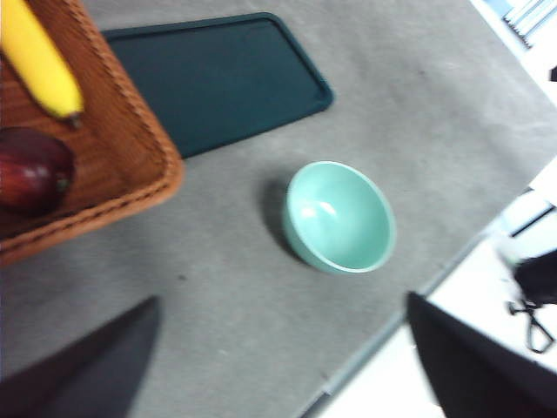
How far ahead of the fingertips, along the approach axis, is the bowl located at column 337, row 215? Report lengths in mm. about 319 mm
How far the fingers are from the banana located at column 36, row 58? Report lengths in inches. about 12.8 in
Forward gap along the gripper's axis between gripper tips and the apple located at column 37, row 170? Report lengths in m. about 0.164 m
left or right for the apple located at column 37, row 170 left
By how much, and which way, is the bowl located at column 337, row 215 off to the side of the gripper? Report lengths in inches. right 2.3 in
